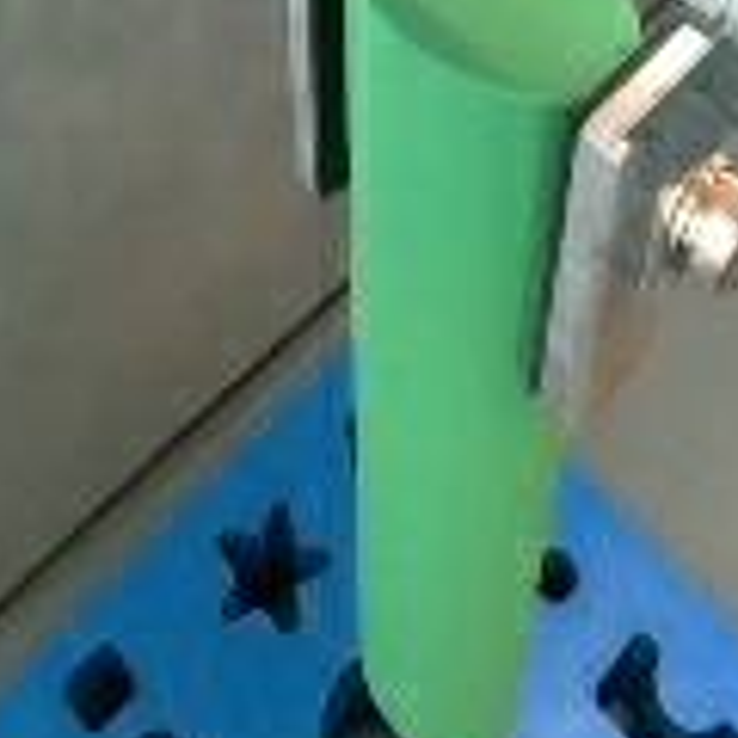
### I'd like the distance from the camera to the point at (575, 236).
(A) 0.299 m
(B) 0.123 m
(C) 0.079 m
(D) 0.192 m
B

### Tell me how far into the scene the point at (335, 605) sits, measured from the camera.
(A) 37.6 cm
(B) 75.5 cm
A

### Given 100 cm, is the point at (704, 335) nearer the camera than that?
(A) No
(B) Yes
B

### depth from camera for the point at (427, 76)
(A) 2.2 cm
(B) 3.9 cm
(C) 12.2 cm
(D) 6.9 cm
C

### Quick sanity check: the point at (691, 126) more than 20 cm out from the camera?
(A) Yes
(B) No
B

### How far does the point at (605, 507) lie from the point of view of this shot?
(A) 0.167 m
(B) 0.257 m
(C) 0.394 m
C

